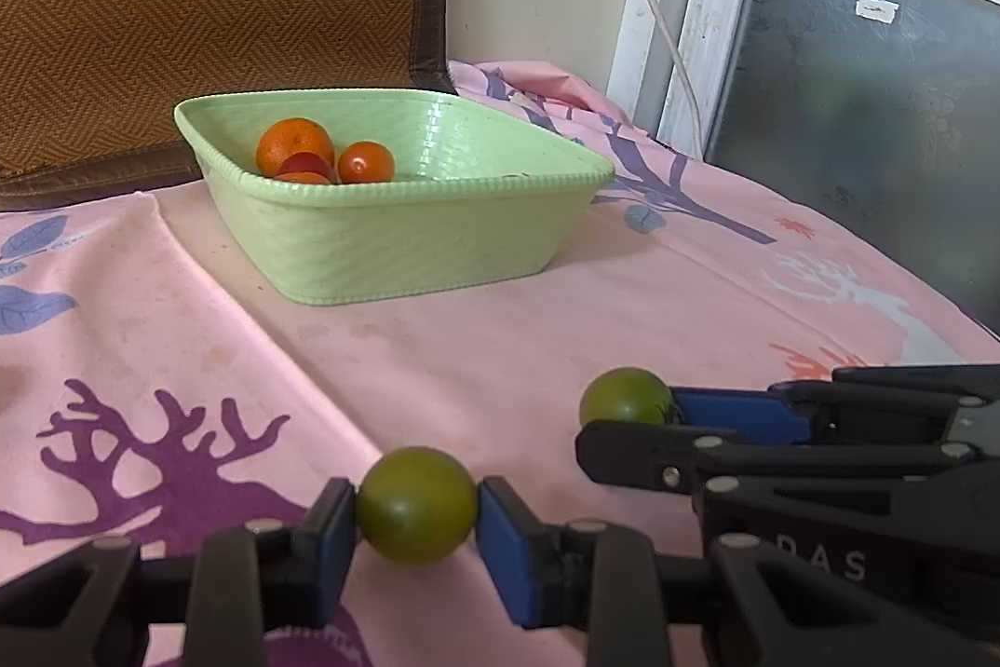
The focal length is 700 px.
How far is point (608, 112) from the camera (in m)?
0.61
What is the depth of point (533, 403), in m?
0.23
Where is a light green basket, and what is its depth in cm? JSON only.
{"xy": [483, 198], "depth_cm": 25.9}
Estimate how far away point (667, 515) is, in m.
0.19
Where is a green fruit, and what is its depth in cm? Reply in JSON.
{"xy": [416, 501], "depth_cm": 14.3}
